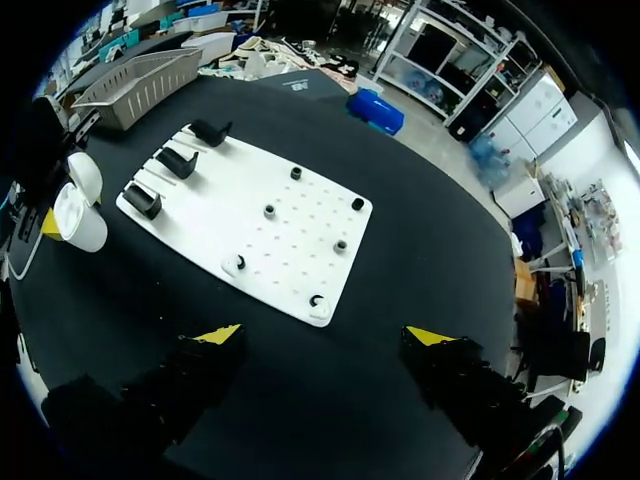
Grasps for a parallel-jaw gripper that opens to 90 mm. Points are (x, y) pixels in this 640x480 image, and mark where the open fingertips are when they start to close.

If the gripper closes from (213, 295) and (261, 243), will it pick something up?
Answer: Yes

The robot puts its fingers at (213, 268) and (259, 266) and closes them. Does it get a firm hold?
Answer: No

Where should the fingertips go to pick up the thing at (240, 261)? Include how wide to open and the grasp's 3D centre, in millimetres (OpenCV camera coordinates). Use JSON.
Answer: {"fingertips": [[221, 282], [248, 251]], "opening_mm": 39, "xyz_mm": [-82, 15, 182]}

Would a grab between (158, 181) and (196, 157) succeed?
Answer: Yes

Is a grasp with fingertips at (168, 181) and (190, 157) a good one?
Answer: Yes

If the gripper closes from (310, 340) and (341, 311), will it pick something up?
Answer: No

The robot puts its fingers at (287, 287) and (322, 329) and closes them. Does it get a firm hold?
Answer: No

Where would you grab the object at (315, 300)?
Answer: [[306, 313], [327, 291]]

